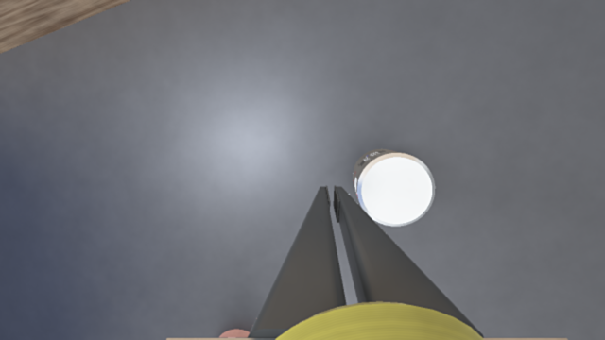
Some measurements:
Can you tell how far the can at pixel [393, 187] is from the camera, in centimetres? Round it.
25 centimeters.
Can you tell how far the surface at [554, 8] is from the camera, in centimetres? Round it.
30 centimeters.
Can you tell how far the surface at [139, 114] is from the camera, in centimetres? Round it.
40 centimeters.
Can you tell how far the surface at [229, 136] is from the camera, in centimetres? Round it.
38 centimeters.
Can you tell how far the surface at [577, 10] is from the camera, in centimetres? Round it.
30 centimeters.
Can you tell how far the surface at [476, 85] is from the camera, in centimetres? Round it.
33 centimeters.
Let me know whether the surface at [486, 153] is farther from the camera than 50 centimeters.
No.
